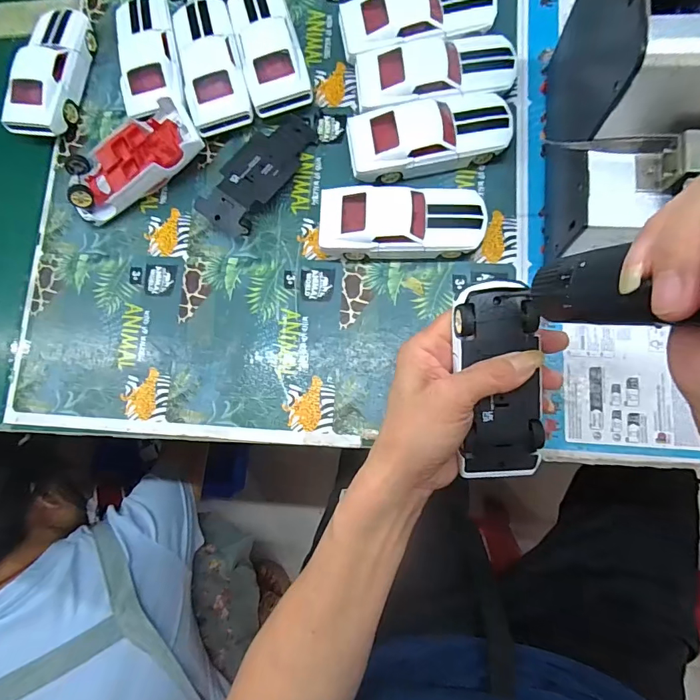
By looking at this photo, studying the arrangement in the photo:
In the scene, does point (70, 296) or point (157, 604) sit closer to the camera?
point (70, 296)

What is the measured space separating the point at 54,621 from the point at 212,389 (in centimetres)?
40.1

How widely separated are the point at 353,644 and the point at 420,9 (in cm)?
49.5

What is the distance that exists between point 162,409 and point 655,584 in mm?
537

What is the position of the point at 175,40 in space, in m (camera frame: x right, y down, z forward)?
(-0.155, -0.275, 0.389)

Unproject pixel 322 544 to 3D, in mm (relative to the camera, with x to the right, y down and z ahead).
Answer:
(-19, 137, 299)

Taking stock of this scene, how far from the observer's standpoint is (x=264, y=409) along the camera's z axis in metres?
0.35

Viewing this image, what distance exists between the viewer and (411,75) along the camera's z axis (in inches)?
13.95

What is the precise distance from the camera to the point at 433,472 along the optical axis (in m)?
0.27

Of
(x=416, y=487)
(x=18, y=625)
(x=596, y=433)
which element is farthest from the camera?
(x=18, y=625)

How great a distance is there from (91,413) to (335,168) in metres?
0.30

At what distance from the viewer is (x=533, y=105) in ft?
1.24

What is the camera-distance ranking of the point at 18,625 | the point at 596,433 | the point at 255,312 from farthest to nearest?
the point at 18,625, the point at 255,312, the point at 596,433

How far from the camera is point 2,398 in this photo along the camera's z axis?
0.37m

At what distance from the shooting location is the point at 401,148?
346 mm

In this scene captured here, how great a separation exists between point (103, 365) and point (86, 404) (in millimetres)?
37

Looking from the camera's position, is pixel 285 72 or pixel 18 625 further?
pixel 18 625

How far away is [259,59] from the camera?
372 millimetres

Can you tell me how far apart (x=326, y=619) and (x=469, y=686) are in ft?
0.57

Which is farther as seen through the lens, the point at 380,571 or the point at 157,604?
the point at 157,604

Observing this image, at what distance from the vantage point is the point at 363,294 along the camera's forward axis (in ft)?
1.18

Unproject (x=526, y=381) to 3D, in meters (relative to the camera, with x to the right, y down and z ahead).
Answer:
(0.110, 0.020, 0.270)

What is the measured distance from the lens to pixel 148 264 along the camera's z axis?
0.38m
